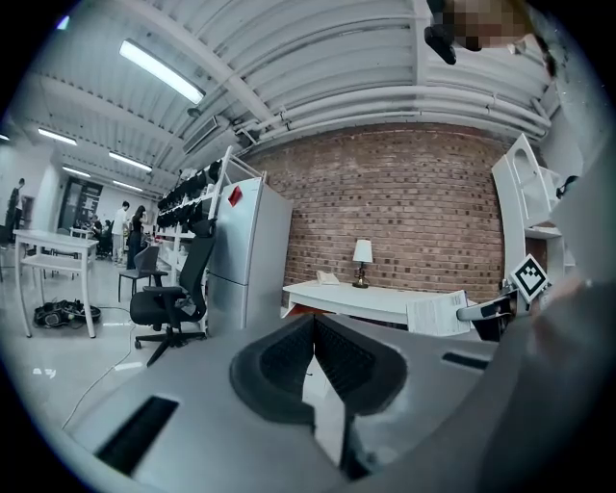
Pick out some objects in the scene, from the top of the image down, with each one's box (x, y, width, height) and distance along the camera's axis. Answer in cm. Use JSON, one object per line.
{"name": "white refrigerator", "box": [207, 178, 86, 158], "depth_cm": 100.3}
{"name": "white table lamp", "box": [352, 240, 20, 49], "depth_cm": 109.5}
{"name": "white open book", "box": [317, 271, 23, 14], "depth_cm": 111.1}
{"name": "white side table", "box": [283, 280, 157, 45], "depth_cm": 70.0}

